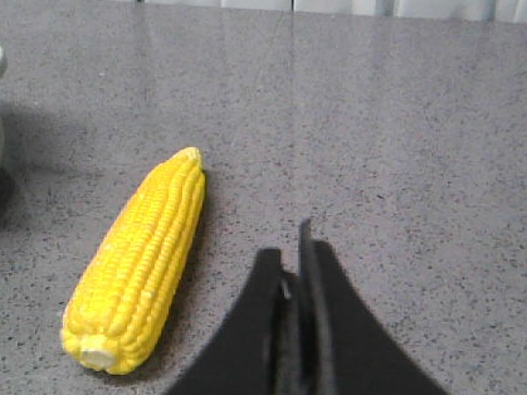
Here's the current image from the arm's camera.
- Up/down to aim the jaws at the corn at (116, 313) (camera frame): Down
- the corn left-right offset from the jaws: Left: 0.088 m
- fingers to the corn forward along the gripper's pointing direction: 0.159 m
